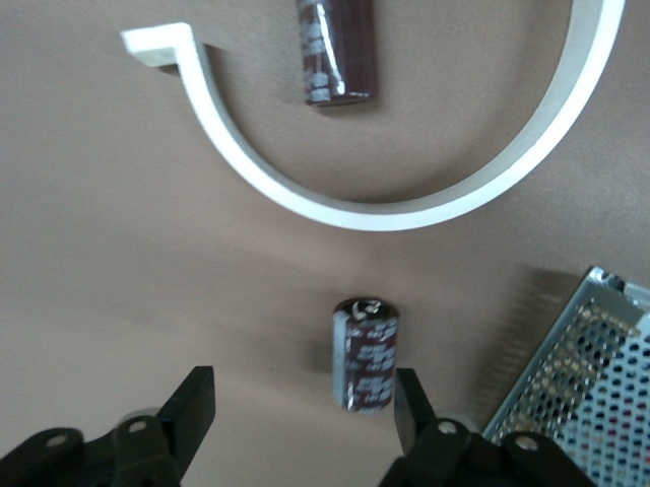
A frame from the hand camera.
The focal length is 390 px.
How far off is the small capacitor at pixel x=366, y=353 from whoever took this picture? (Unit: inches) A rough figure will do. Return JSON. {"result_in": 7}
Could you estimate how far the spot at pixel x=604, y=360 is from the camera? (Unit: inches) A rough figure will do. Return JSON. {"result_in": 6}
